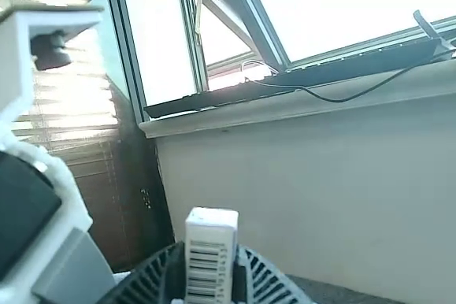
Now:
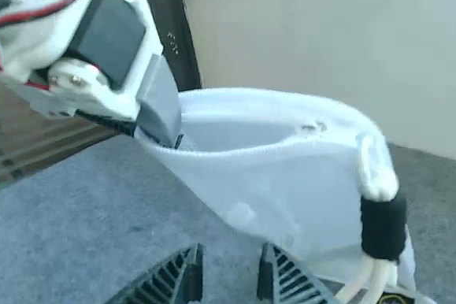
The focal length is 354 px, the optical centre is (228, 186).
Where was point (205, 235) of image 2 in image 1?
out of view
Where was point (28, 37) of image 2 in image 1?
out of view
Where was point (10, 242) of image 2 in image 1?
out of view
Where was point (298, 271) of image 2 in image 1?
on the gripper
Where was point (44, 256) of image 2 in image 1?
out of view
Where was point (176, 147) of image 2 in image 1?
out of view
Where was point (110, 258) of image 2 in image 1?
out of view
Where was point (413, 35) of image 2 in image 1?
[369, 188]
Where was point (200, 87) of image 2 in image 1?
[173, 238]
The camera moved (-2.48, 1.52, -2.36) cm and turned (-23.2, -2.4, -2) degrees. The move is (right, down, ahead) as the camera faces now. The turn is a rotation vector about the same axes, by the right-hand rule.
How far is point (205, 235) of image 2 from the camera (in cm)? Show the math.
Same point in image 1: out of view, so can't triangulate
Depth: about 40.0 cm
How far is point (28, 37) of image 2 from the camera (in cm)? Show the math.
Same point in image 1: out of view, so can't triangulate
Depth: about 11.4 cm
